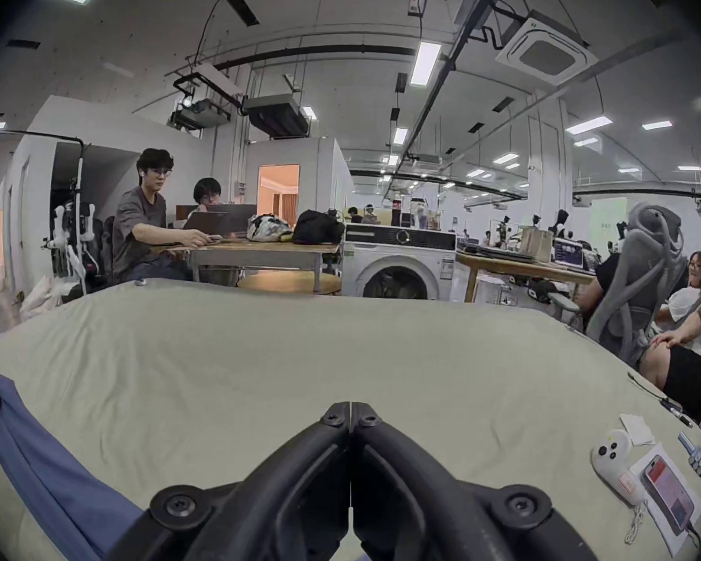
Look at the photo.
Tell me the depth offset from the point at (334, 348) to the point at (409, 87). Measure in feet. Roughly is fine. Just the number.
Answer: 16
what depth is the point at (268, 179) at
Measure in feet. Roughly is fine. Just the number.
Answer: 20
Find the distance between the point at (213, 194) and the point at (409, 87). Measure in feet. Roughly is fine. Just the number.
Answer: 23
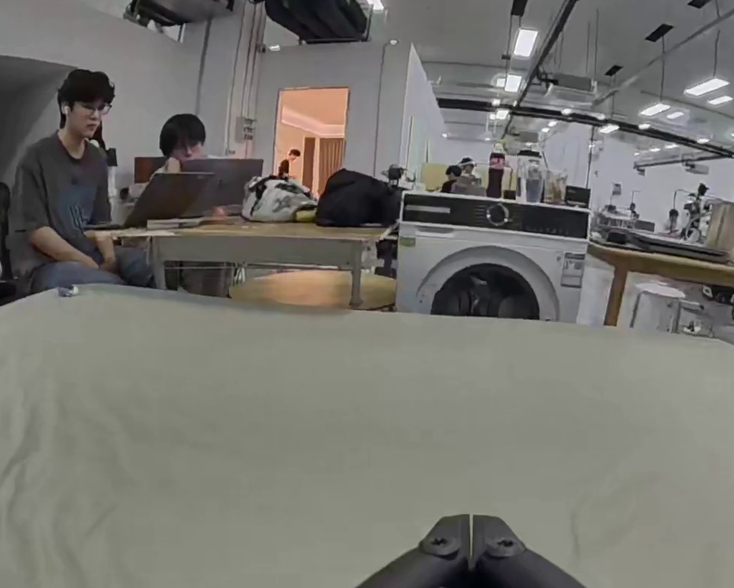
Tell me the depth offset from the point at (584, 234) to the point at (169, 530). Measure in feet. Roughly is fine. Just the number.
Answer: -3
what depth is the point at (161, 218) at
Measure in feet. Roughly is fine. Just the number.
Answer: 4
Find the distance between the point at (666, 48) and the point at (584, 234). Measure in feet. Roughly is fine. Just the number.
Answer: 27
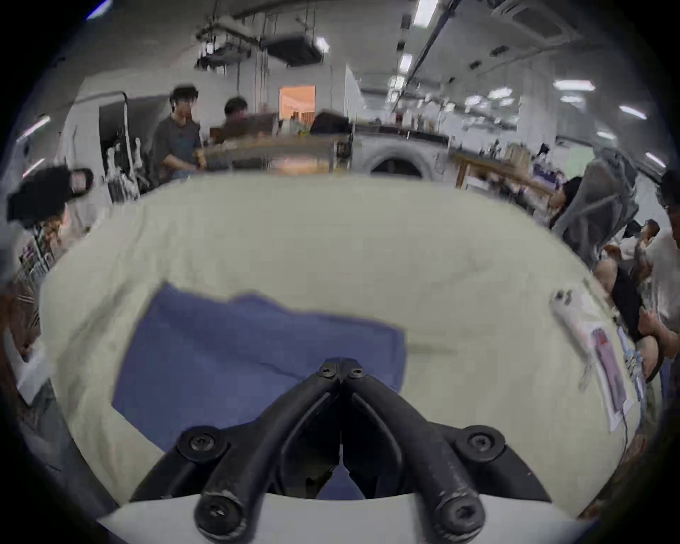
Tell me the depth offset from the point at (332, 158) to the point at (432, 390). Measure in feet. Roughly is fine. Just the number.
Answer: -3
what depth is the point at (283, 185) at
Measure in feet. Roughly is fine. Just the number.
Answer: 2
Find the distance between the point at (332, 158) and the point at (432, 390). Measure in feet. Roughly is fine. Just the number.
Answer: 4
